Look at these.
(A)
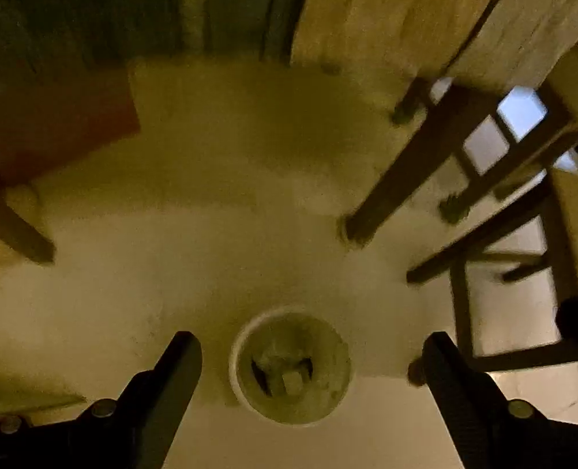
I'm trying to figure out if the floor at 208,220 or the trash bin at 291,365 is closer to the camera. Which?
The trash bin is nearer the lens.

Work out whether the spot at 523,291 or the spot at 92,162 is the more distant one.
The spot at 523,291, I'd say.

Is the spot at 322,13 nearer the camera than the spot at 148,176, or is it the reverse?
The spot at 322,13 sits closer.

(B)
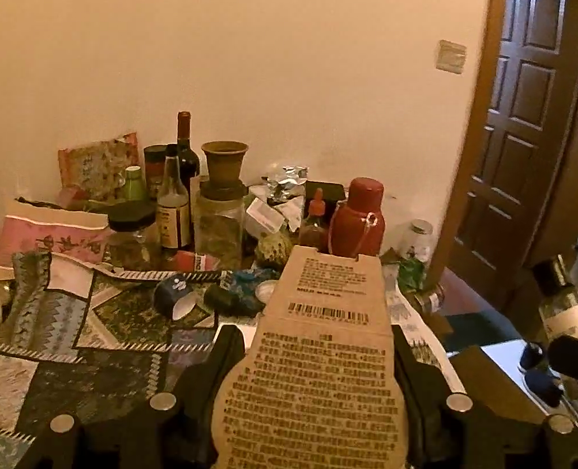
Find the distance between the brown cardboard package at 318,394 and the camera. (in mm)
Roughly 86 millimeters from the viewpoint.

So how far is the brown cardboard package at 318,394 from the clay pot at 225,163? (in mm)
They're about 547 millimeters apart.

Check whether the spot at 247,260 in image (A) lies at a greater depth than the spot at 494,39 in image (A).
yes

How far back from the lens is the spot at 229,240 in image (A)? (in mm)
673 millimeters from the camera.

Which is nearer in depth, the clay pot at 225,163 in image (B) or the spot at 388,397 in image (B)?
Looks like the spot at 388,397 in image (B).

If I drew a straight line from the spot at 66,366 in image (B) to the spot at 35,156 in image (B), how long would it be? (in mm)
Best guess: 589 millimeters.

